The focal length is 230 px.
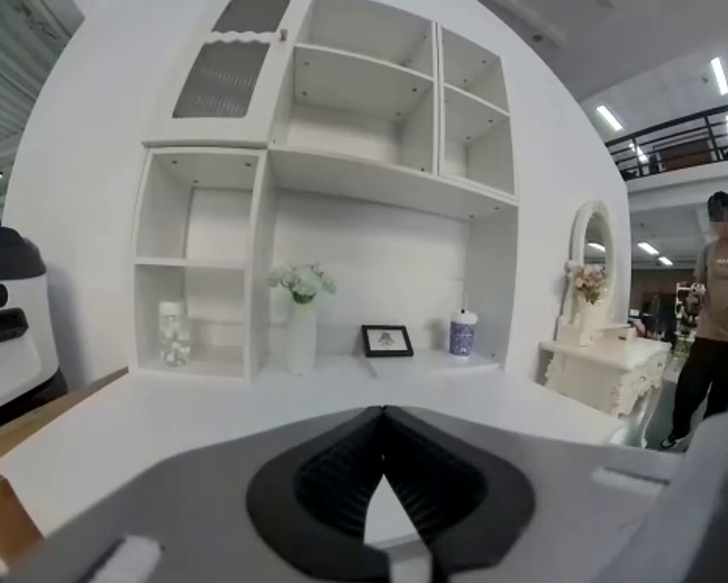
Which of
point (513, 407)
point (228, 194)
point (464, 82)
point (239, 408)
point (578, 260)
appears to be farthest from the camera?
point (578, 260)

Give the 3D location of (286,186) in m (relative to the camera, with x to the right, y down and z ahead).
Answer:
(-0.235, -0.314, 0.666)

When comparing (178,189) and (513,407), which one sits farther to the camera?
(178,189)

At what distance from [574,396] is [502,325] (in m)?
0.677

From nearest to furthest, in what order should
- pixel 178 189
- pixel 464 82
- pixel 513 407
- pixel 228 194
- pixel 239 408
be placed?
1. pixel 239 408
2. pixel 513 407
3. pixel 178 189
4. pixel 228 194
5. pixel 464 82

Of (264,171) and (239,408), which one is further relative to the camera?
(264,171)

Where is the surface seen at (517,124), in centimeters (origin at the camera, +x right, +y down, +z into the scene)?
(74.3, -83.6, 88.2)

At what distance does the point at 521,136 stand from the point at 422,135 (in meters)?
0.741

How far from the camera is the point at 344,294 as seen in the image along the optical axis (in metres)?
0.750

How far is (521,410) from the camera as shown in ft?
1.296

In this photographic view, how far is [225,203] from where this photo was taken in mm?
653

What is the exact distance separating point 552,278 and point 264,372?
129.6 centimetres

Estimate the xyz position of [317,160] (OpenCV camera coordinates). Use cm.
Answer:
(-10.7, -29.4, 49.1)

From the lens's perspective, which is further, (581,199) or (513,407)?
(581,199)

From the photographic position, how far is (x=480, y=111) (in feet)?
1.968

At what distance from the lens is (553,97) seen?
0.972 m

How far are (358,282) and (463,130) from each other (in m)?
0.671

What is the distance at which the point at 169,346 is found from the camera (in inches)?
17.51

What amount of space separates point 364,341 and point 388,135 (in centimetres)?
71.3

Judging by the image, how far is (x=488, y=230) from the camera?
2.397ft

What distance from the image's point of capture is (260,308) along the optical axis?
555 mm

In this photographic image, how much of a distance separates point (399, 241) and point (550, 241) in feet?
2.748

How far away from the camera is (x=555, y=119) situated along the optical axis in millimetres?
968
